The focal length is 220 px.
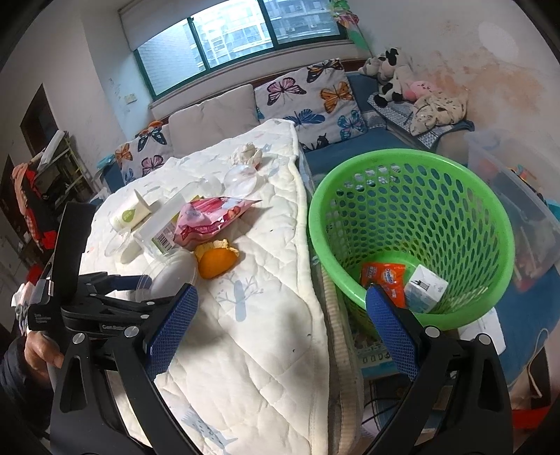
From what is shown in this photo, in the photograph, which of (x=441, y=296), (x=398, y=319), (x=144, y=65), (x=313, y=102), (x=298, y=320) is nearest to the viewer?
(x=398, y=319)

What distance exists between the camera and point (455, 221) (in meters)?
0.272

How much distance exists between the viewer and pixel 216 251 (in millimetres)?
217

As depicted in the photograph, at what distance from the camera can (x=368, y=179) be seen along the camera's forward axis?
31.5 cm

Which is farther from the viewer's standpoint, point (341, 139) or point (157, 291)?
point (341, 139)

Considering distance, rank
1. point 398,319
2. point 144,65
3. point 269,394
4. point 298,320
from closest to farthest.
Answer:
1. point 398,319
2. point 269,394
3. point 298,320
4. point 144,65

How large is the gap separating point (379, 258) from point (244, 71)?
1.907 m

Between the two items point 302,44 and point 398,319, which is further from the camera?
point 302,44

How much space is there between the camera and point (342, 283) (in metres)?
0.177

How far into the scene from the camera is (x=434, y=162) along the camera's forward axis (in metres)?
0.266

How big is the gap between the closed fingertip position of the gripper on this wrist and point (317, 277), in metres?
0.077

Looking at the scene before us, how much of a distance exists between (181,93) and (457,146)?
2165 millimetres

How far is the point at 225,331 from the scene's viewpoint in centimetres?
17.3

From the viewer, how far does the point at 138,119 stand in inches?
59.11

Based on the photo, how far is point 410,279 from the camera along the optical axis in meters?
0.290

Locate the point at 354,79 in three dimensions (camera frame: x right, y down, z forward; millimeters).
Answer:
(442, -884, 1033)

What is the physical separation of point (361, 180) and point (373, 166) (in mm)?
30

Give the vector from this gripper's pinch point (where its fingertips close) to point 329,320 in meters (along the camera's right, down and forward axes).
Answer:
(0.039, 0.043, 0.036)

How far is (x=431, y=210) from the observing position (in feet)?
1.022

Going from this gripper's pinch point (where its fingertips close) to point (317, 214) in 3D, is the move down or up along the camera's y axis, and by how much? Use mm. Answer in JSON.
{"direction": "up", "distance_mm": 50}

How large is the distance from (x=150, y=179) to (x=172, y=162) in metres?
0.091

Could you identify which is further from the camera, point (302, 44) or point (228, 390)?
point (302, 44)

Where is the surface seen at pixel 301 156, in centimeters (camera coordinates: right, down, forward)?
(3.7, -13.0, 39.2)

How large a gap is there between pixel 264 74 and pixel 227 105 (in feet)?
2.800

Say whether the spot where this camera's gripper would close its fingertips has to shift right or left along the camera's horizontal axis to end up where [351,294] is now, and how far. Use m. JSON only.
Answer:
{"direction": "right", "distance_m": 0.058}

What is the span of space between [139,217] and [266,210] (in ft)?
0.897

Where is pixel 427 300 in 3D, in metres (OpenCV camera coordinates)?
(0.227, 0.117, 0.265)
